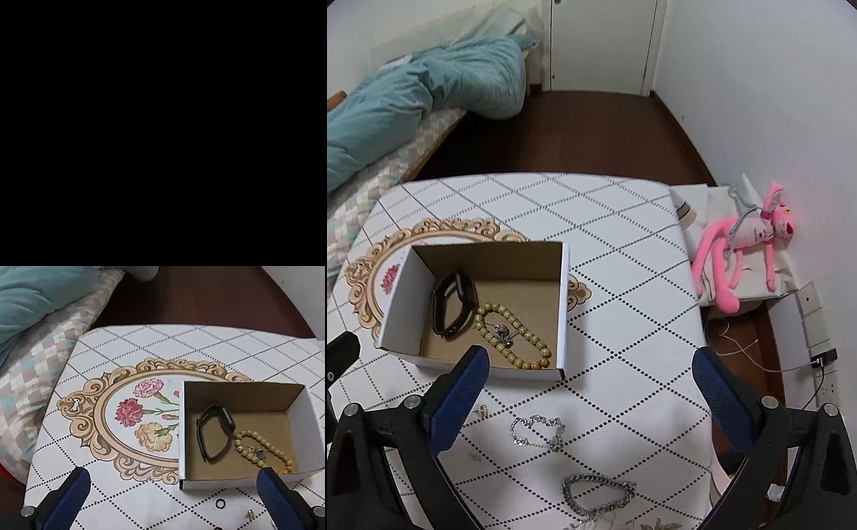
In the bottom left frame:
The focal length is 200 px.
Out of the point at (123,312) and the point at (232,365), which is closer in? the point at (232,365)
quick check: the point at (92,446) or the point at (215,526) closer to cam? the point at (215,526)
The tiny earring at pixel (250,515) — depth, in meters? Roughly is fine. 0.21 metres
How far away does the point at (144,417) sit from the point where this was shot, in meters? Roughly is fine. 0.30 metres
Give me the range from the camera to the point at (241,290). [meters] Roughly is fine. 1.38 metres
